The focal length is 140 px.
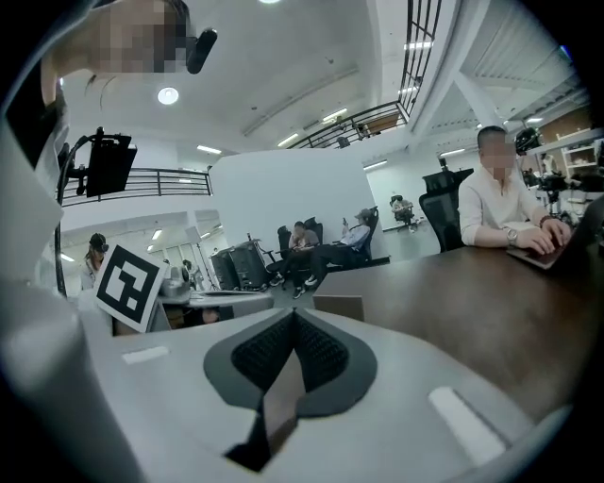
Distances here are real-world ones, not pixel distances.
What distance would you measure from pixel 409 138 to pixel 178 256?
9.727 m

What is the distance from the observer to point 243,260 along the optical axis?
2.867 meters

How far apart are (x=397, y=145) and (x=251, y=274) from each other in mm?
5003

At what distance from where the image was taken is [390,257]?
251.0 cm

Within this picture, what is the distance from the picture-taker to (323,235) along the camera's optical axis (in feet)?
8.375

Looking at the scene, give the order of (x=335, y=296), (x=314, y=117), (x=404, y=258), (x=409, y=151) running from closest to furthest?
(x=335, y=296), (x=404, y=258), (x=409, y=151), (x=314, y=117)

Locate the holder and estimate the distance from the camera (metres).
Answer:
[339, 307], 0.200 metres

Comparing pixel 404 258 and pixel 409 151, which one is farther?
pixel 409 151

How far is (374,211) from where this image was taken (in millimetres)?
2083

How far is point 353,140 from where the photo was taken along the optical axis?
365.0 centimetres

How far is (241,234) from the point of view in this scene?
3.370 m

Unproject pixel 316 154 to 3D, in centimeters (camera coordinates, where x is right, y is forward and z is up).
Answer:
(33.0, 246.0, 158.5)

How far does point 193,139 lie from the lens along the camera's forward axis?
12.308 ft

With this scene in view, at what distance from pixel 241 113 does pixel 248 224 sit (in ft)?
14.805

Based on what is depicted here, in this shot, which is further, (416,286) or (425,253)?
(425,253)

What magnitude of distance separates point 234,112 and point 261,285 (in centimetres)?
588.7

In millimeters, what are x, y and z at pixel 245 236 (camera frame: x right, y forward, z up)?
(-1278, 3309, 44)

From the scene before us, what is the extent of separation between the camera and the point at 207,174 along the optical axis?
3.903 meters
